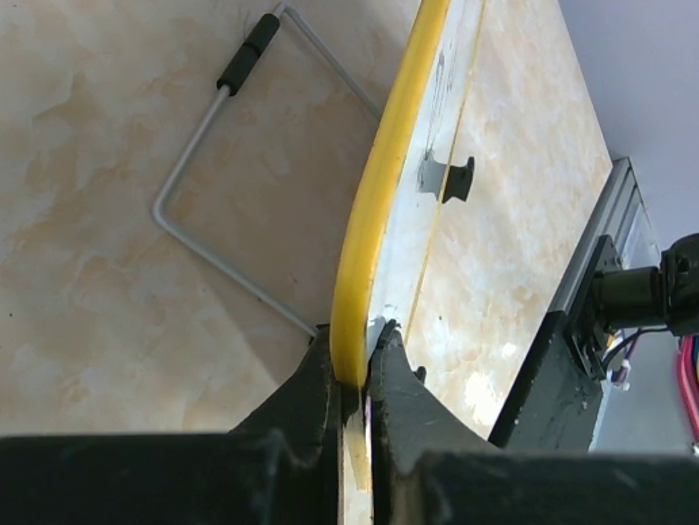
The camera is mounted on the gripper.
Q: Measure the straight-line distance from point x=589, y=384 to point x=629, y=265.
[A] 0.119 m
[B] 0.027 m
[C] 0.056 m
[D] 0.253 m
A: D
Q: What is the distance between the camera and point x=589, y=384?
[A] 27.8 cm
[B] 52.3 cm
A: B
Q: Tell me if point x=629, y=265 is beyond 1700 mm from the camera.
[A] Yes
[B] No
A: B
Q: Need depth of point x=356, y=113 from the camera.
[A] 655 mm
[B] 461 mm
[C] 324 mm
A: C
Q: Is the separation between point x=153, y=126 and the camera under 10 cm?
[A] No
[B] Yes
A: A
